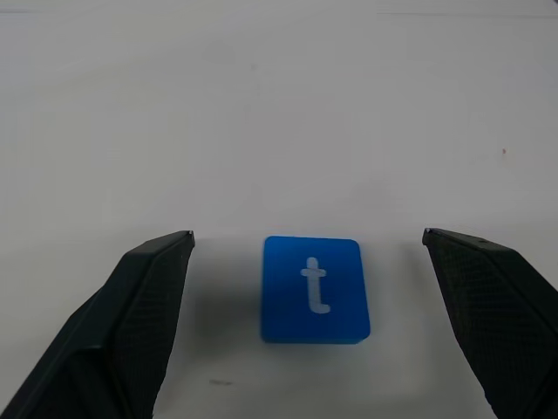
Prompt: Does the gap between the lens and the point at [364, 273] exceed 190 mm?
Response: nope

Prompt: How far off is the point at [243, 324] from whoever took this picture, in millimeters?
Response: approximately 106 mm

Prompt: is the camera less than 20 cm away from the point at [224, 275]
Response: yep

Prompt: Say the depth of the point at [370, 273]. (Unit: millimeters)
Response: approximately 119 mm

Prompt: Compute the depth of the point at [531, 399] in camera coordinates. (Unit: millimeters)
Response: approximately 62 mm

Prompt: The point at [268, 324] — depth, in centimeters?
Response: approximately 9.9 cm

